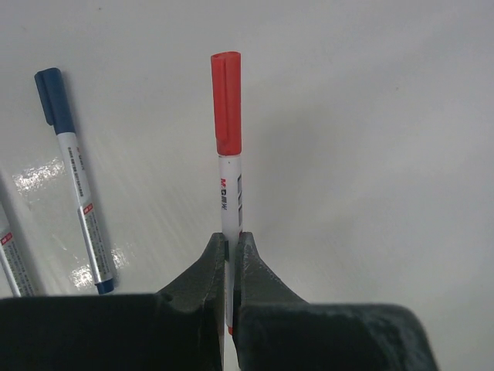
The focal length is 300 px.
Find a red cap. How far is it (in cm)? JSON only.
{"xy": [225, 63], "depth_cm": 11.2}
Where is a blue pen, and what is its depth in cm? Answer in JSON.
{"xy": [49, 79], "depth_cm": 17.8}
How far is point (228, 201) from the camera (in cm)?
13.5
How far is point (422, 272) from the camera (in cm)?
23.3
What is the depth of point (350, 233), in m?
0.223
